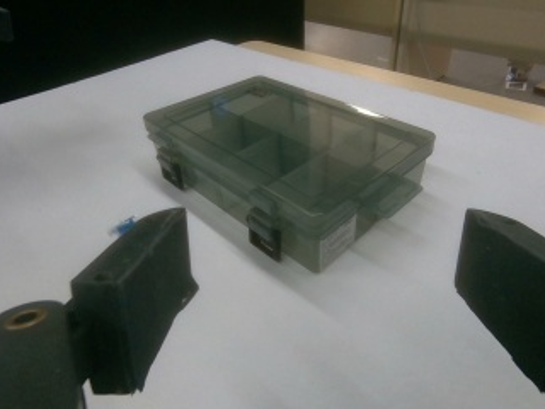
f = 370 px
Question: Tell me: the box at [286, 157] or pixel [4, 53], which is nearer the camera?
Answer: the box at [286, 157]

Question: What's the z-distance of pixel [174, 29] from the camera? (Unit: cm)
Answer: 111.1 cm

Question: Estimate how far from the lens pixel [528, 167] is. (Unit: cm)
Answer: 30.3 cm

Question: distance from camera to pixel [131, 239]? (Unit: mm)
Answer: 82 mm

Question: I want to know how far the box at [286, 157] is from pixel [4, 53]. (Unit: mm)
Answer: 800 mm

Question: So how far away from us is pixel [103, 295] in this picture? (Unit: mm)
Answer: 66 mm

